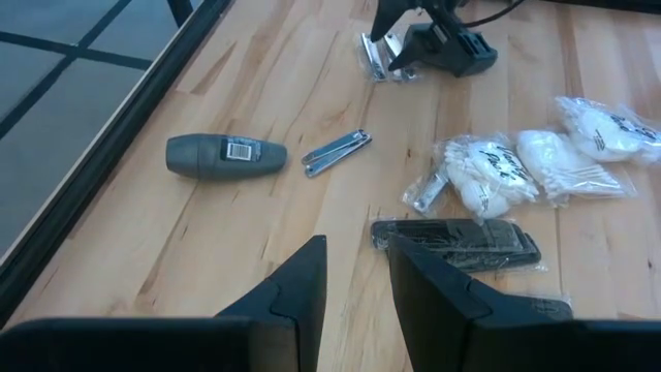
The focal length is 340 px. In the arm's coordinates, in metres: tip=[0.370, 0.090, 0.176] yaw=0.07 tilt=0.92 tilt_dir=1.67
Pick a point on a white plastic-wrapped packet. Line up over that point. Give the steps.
White plastic-wrapped packet: pixel (611, 135)
Spot straight below the gripper: (357, 339)
Gap right in the image ≈ 0.252 m
Gap up in the image ≈ 0.172 m
Image right, in the arm's axes = (cos(yaw), sin(yaw)) = (cos(0.07), sin(0.07)) = (0.998, 0.070)
Image up, in the arm's axes = (-sin(yaw), cos(yaw)) = (-0.070, 0.998)
Move = gap right × image right + gap up × image up = 0.252 × (0.998, 0.070) + 0.172 × (-0.070, 0.998) = (0.239, 0.189) m
Target = tip + move = (0.370, 0.090) + (0.239, 0.189) = (0.609, 0.279) m
Length of the move = √(0.239² + 0.189²) = 0.305 m
Lined up already (within 0.02 m)? 0.305 ≥ 0.02, so no
